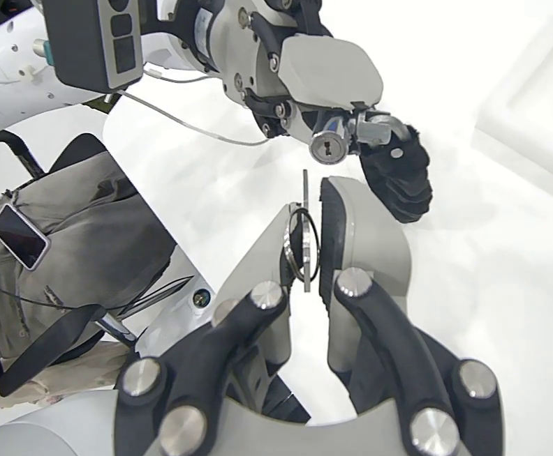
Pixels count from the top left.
Question: Looking at this photo, is pixel column 261, row 213 farther from the camera than pixel column 264, row 301? Yes or no?
Answer: Yes

Question: Of pixel column 321, row 441 and pixel column 246, row 171, which sits deeper in the scene?
Answer: Pixel column 246, row 171

Question: What is the distance between the camera and pixel column 100, row 333, in cm? No need to be exact.
Answer: 89 cm

Question: Along the viewing direction, how far away is pixel column 46, row 360, in cm? No need to be exact.
Answer: 66 cm

Question: Depth reading at pixel column 172, row 401, in cm? No need to be exact.
Answer: 7 cm

Question: What's the 3D distance pixel column 172, row 401 to pixel column 321, row 441, in cm? No need to be exact.
Answer: 3 cm

